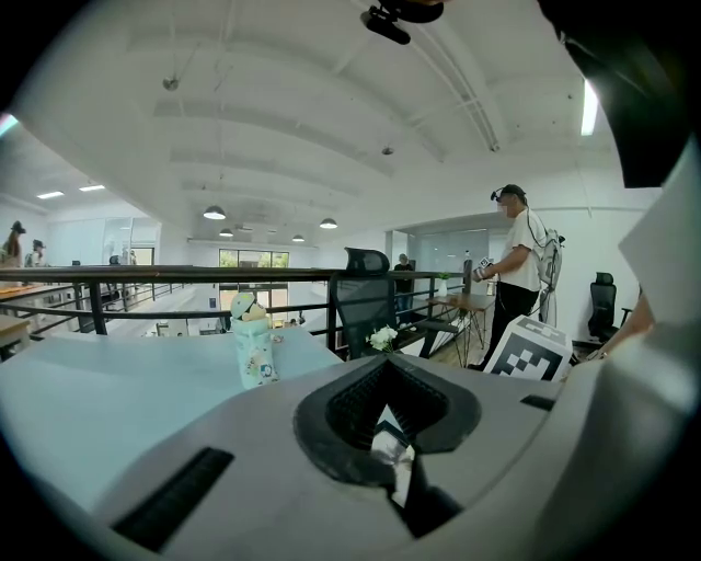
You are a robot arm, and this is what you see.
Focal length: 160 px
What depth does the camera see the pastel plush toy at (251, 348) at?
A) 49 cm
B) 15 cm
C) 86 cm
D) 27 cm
D) 27 cm
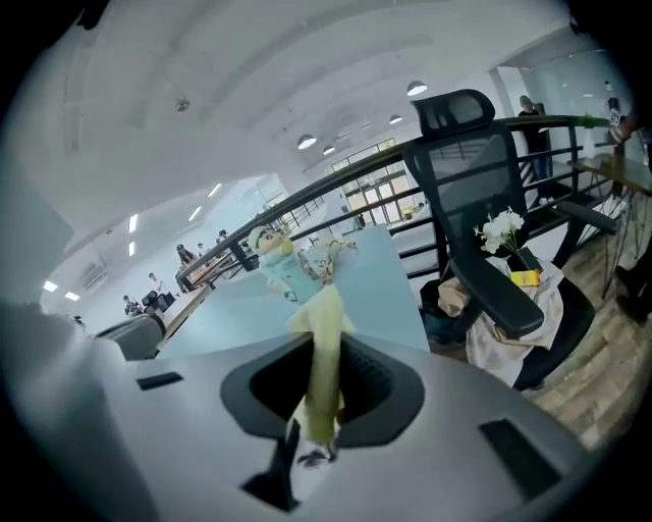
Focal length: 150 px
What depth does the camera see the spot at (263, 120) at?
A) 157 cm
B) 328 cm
B) 328 cm
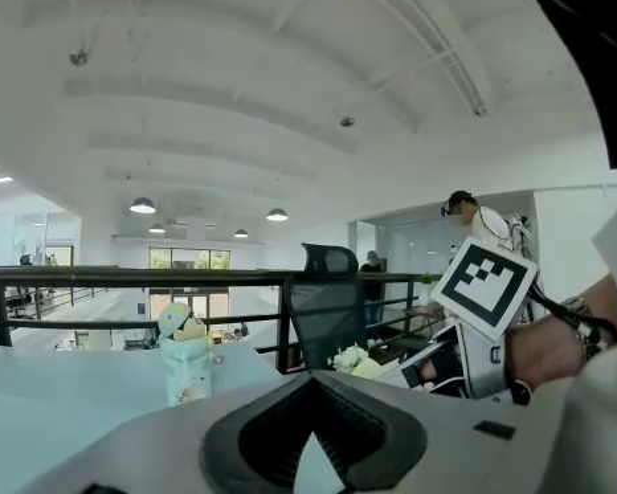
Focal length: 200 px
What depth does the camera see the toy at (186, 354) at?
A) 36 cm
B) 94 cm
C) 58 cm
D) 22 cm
D) 22 cm
